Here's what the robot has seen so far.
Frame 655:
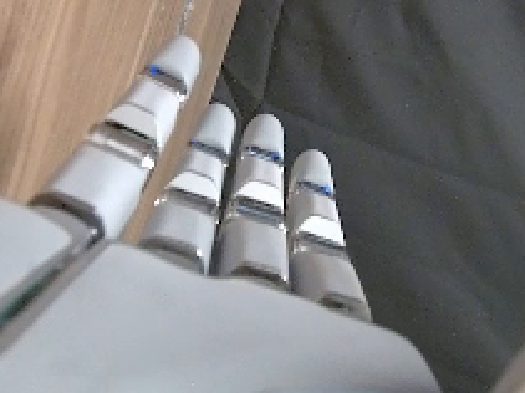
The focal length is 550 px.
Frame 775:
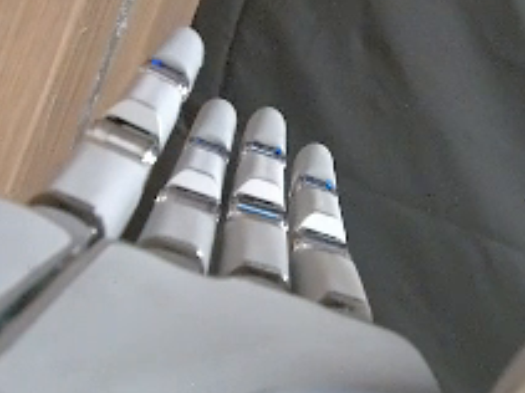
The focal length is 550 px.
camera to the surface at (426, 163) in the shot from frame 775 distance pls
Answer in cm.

That's 67.3 cm.

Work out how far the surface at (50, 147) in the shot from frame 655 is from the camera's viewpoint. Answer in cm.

Around 27.6 cm.

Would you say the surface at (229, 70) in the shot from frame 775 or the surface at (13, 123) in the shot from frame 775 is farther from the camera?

I think the surface at (229, 70) in the shot from frame 775.

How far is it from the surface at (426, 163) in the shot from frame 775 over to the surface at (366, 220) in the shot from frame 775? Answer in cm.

About 10.0 cm, straight-line.

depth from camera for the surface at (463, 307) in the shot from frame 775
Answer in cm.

It's 69.8 cm away.

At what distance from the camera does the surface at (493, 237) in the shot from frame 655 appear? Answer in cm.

70.0 cm or so.

